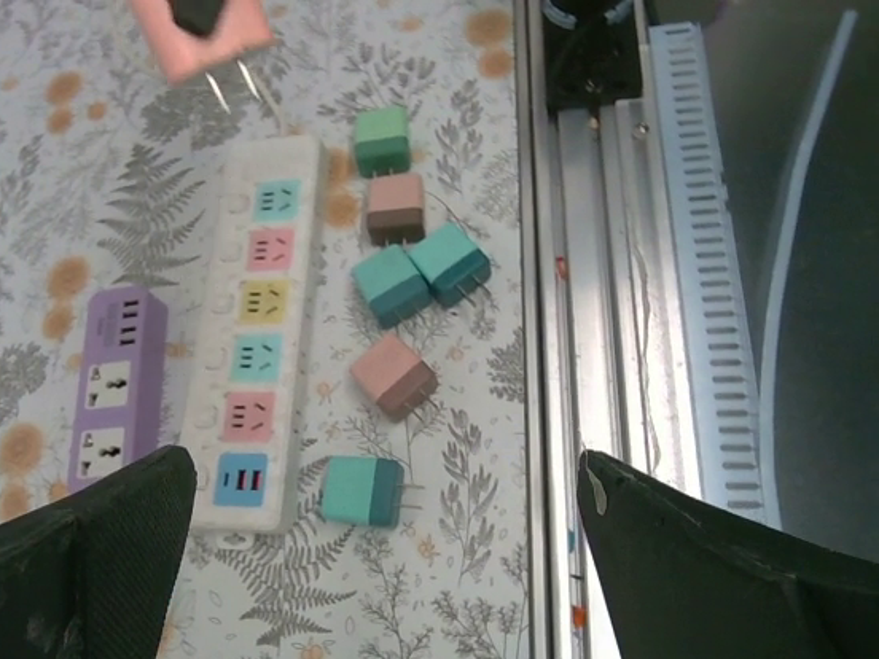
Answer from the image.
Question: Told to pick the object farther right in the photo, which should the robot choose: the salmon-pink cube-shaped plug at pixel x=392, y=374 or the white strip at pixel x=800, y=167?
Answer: the white strip

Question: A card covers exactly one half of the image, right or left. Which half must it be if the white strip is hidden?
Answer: right

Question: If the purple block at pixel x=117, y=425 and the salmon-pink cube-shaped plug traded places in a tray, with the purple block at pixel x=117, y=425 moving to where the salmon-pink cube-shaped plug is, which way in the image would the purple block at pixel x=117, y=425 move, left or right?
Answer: right

